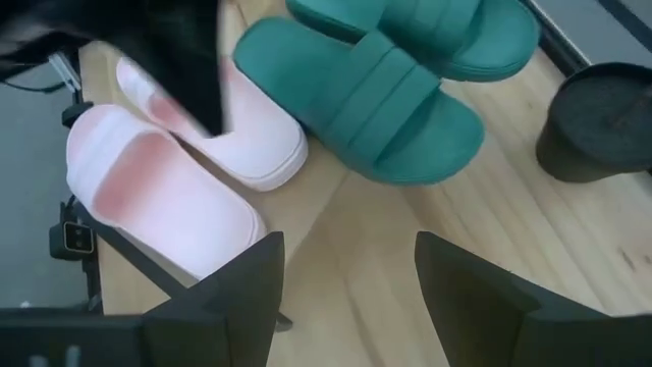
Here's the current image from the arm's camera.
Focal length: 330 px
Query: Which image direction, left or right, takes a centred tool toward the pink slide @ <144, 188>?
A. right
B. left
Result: B. left
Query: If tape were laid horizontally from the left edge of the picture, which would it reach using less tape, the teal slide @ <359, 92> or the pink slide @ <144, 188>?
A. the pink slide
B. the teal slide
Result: A. the pink slide
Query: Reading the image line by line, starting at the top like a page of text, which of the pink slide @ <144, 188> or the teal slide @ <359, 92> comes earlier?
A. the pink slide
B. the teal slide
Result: B. the teal slide
